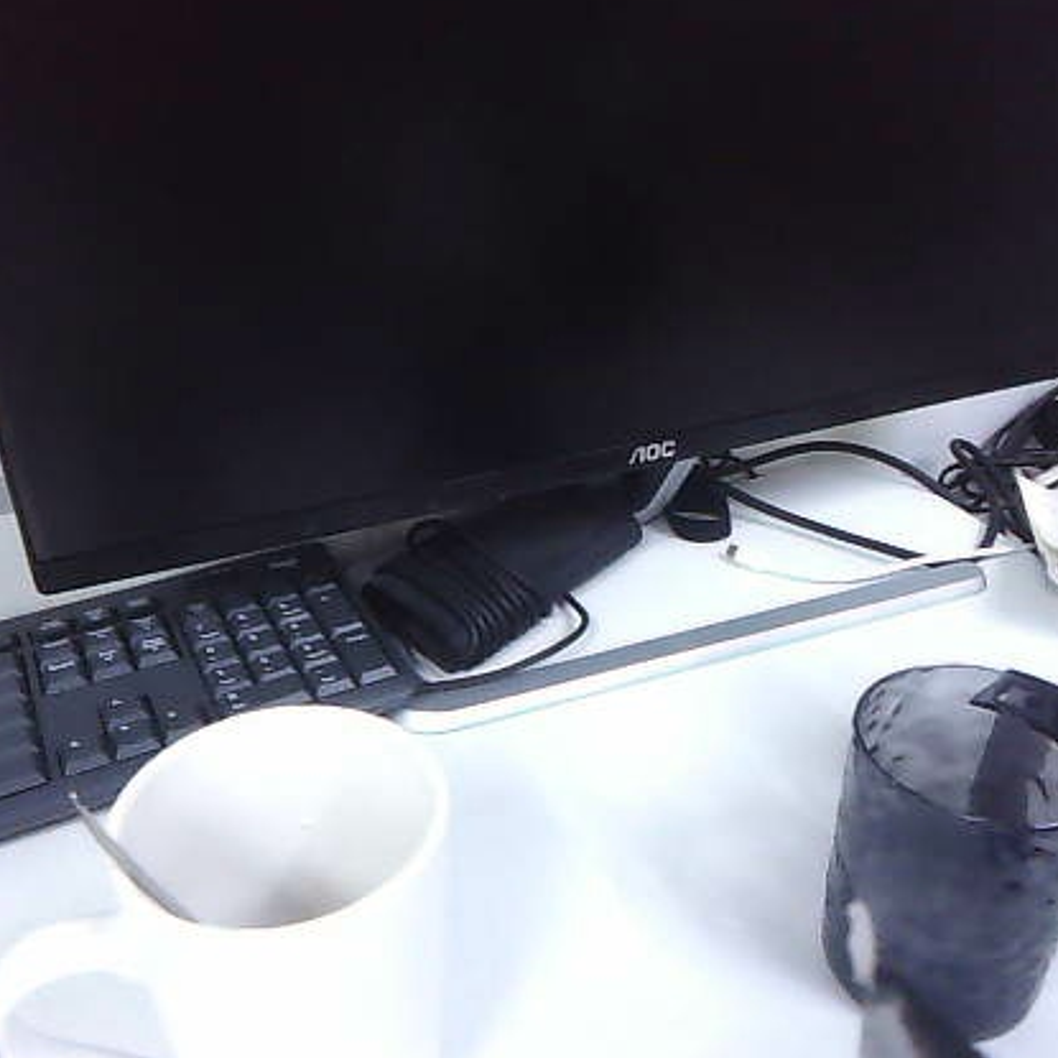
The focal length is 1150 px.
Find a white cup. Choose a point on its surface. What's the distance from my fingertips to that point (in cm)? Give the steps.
Where the fingertips would meet: at (413, 1017), depth: about 9.5 cm
White cup: at (291, 824), depth: about 34.3 cm
Ahead = object depth - fingertip depth = 34.3 - 9.5 = 24.8 cm
Right of the fingertips: about -6.0 cm
Down from the fingertips: about 4.2 cm
Distance = sqrt(ahead^2 + right^2 + down^2) = sqrt(24.8^2 + (-6.0)^2 + 4.2^2) = 25.9 cm
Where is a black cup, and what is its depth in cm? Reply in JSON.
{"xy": [939, 875], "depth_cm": 33.6}
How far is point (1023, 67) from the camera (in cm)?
51.6
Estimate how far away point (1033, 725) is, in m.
0.372
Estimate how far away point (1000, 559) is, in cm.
62.9
